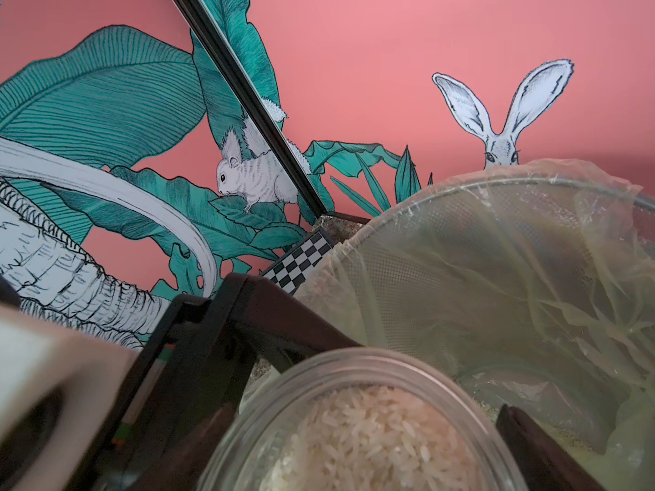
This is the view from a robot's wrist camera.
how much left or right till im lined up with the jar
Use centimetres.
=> left: 2.8 cm
